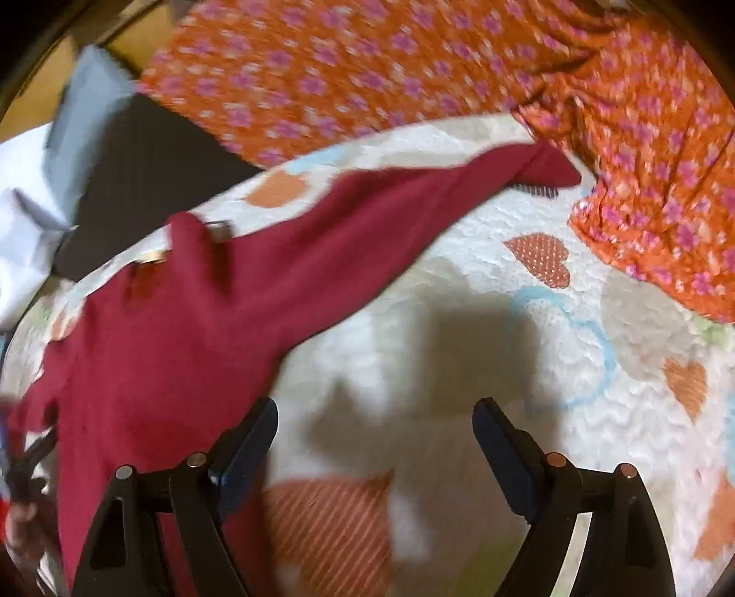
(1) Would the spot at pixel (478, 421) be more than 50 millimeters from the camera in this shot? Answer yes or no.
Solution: yes
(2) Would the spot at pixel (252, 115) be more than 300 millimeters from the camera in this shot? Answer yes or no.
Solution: yes
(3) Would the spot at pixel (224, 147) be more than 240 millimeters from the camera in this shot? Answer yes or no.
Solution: yes
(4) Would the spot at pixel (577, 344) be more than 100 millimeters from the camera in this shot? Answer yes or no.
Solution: yes
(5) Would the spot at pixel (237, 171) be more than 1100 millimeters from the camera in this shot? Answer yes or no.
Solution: no
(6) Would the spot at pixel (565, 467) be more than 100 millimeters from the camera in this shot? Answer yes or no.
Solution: no
